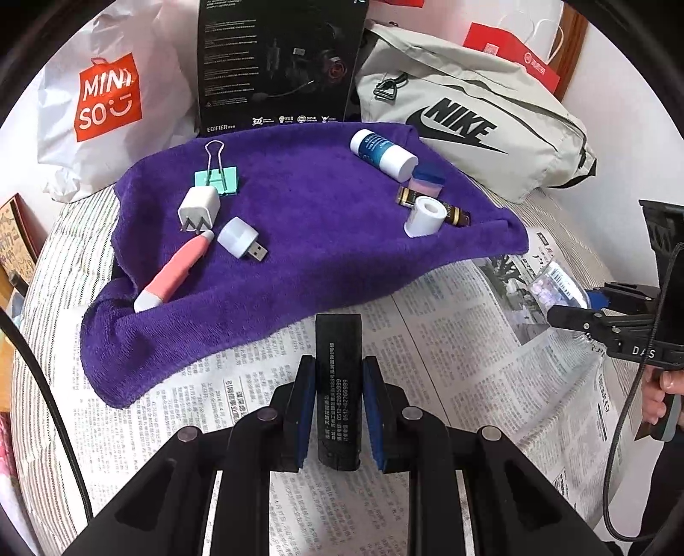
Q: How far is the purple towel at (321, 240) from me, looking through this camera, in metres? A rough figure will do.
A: ~0.20 m
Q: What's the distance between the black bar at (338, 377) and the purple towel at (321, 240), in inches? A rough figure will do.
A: ~5 in
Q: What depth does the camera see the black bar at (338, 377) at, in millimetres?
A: ~111 mm
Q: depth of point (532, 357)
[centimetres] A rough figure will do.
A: ~17 cm
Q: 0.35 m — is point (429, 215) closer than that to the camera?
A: yes
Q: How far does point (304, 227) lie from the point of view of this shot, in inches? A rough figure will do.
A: ~8 in
